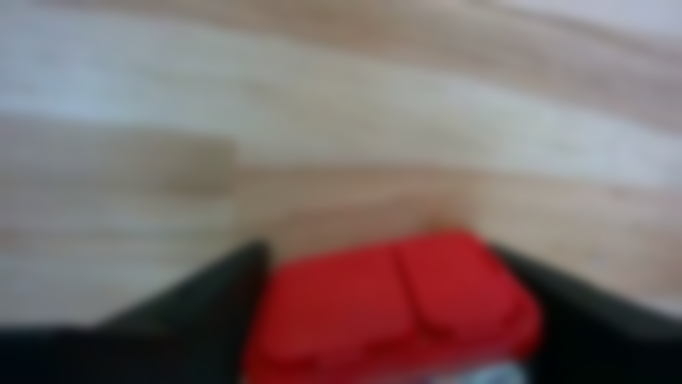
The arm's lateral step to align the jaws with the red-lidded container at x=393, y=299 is 1 mm right.
